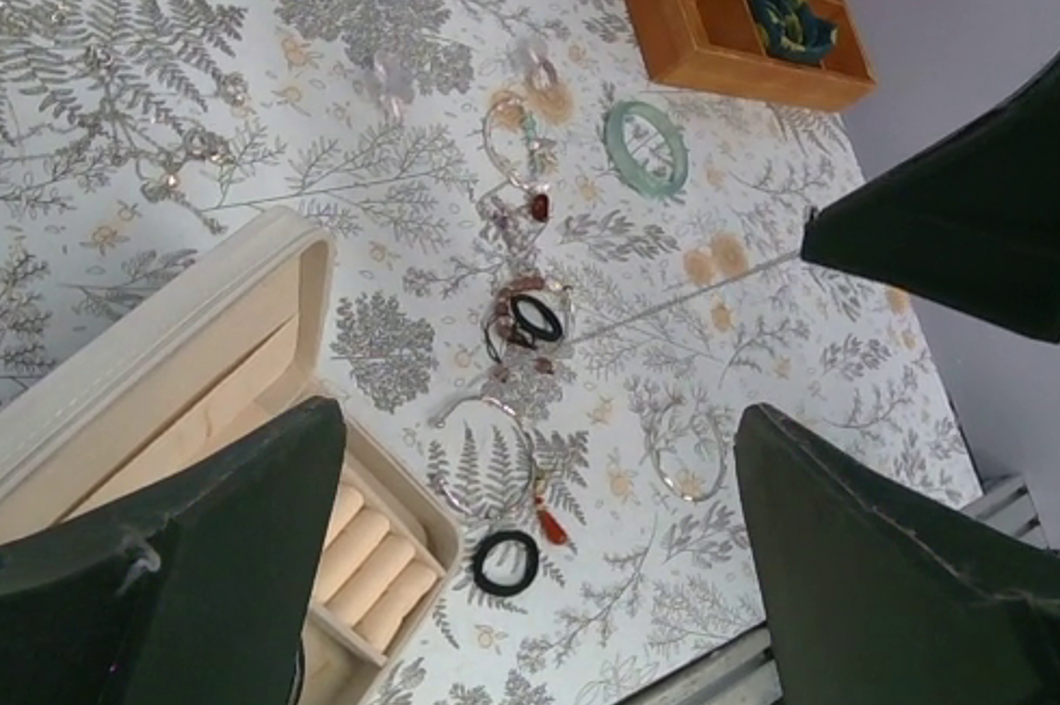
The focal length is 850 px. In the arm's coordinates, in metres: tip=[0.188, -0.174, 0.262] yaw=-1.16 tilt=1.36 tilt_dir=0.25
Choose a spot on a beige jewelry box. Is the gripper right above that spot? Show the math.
Beige jewelry box: at (5, 483)
Spot straight below the gripper: (163, 574)
Offset right in the picture: about -0.069 m
Offset up in the picture: about 0.005 m
Picture right, in the arm's axes = (cos(yaw), sin(yaw)) = (cos(-1.16), sin(-1.16)) = (0.399, -0.917)
Picture up, in the arm's axes = (-sin(yaw), cos(yaw)) = (0.917, 0.399)
Move = offset right * picture right + offset up * picture up = -0.069 * (0.399, -0.917) + 0.005 * (0.917, 0.399) = (-0.023, 0.065) m
New position = tip + move = (0.188, -0.174) + (-0.023, 0.065) = (0.165, -0.109) m
Distance to move = sqrt((-0.023)^2 + 0.065^2) = 0.069 m
Lined up (within 0.02 m)? 0.069 >= 0.02, so no
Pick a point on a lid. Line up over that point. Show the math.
Lid: at (254, 299)
Spot straight below the gripper: (163, 574)
Offset right in the picture: about -0.012 m (measured parallel to the ground, though from here the point appears right of the landing spot)
Offset up in the picture: about 0.077 m
Picture right, in the arm's axes = (cos(yaw), sin(yaw)) = (cos(-1.16), sin(-1.16)) = (0.399, -0.917)
Picture up, in the arm's axes = (-sin(yaw), cos(yaw)) = (0.917, 0.399)
Move = offset right * picture right + offset up * picture up = -0.012 * (0.399, -0.917) + 0.077 * (0.917, 0.399) = (0.066, 0.042) m
New position = tip + move = (0.188, -0.174) + (0.066, 0.042) = (0.254, -0.132) m
Distance to move = sqrt(0.066^2 + 0.042^2) = 0.078 m
Lined up already (within 0.02 m)? 0.078 >= 0.02, so no
